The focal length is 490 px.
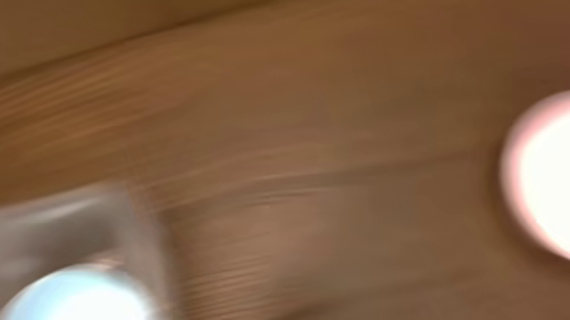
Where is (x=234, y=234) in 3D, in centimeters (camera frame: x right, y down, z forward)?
(-4.1, 5.9, 38.8)

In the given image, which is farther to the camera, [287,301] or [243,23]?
[243,23]

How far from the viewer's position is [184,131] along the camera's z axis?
1.350 feet

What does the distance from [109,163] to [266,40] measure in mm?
170

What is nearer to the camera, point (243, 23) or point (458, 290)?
point (458, 290)

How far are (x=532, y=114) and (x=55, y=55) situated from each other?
0.400 meters

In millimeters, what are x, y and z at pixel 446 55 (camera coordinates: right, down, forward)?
(127, -83, 424)

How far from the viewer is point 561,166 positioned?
1.277 feet

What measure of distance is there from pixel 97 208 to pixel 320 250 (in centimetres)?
18.6

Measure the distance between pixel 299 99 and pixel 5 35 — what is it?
268 mm

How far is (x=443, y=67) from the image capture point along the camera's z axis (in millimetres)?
422

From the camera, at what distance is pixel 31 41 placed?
42.5 centimetres

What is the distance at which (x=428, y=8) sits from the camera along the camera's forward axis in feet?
1.429

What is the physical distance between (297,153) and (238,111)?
6.1 cm

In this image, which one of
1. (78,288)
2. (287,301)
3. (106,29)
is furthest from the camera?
(106,29)

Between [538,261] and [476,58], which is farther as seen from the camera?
[476,58]

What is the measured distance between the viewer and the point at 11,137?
0.414 meters

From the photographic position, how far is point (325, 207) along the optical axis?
0.393 metres

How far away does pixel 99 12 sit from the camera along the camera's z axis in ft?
1.412

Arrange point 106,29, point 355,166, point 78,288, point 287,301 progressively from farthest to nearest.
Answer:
point 106,29 > point 355,166 > point 287,301 > point 78,288

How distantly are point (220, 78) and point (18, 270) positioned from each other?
23.6 cm

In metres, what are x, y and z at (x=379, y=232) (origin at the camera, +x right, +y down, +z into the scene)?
(0.071, 0.056, 0.387)

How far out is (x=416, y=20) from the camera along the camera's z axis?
433 mm
